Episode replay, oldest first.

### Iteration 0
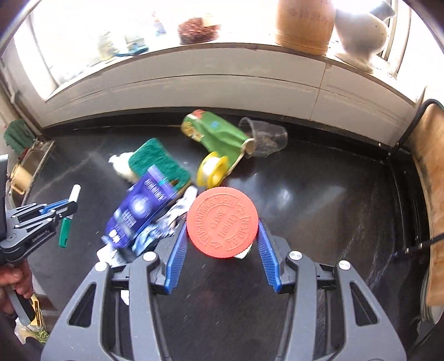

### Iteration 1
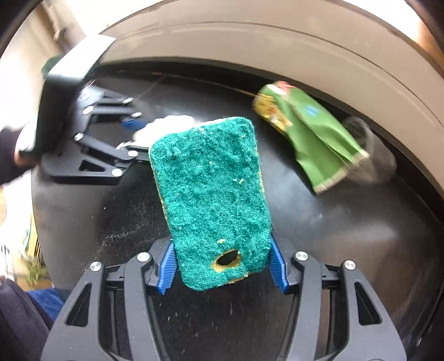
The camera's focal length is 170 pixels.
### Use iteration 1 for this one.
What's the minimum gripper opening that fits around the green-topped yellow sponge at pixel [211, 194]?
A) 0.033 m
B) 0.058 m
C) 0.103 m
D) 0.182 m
B)

